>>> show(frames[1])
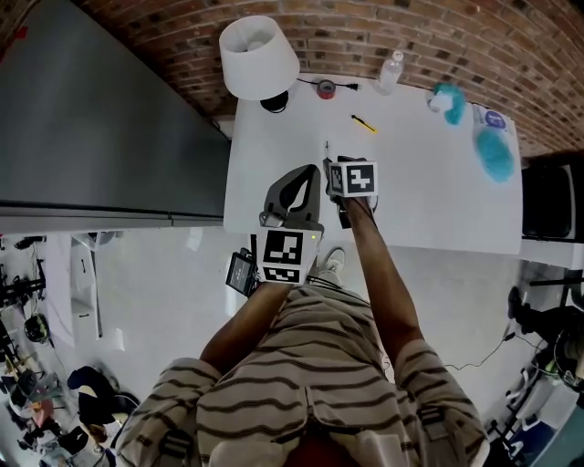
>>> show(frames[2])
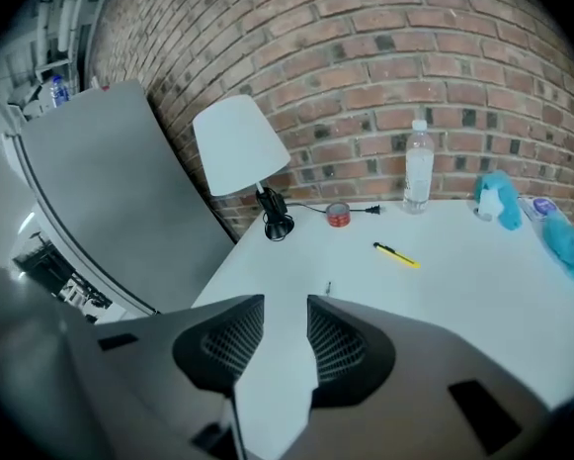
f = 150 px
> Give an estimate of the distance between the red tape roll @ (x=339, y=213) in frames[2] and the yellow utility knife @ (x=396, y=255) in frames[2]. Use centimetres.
around 17 centimetres
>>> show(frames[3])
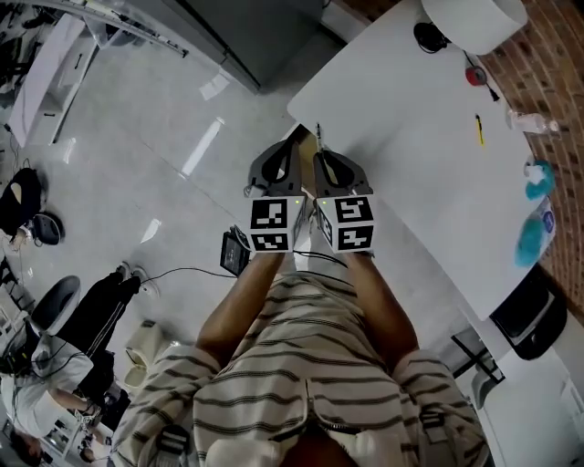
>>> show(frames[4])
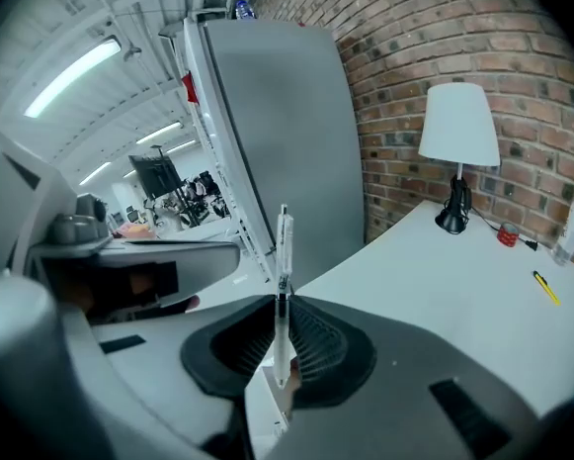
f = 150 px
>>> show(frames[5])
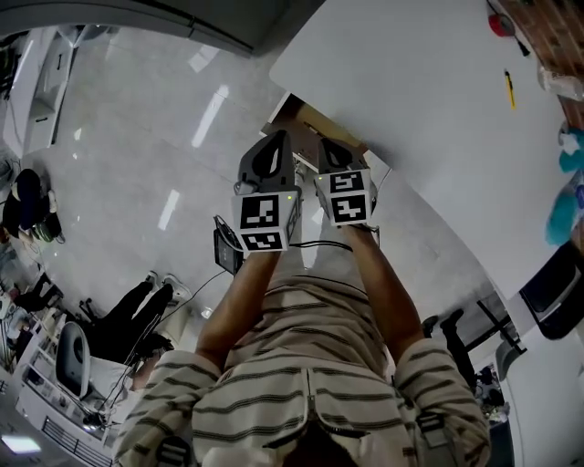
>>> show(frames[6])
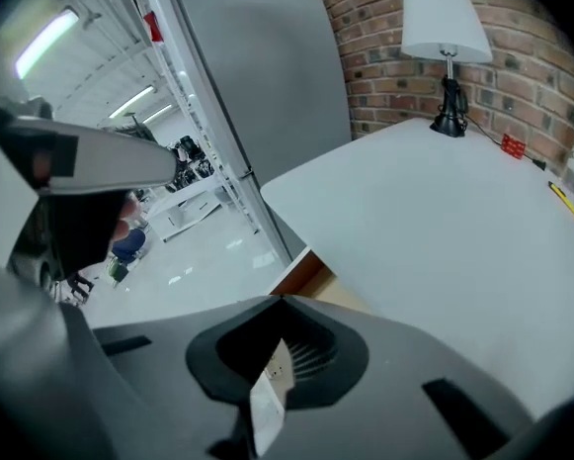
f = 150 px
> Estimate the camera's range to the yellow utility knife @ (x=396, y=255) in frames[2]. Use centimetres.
around 26 centimetres
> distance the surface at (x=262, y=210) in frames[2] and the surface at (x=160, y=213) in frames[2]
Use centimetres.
around 42 centimetres
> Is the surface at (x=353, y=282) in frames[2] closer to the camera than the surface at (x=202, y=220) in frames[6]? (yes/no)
yes
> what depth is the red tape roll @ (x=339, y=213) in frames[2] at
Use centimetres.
around 37 centimetres
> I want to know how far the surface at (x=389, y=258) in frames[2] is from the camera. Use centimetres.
around 27 centimetres
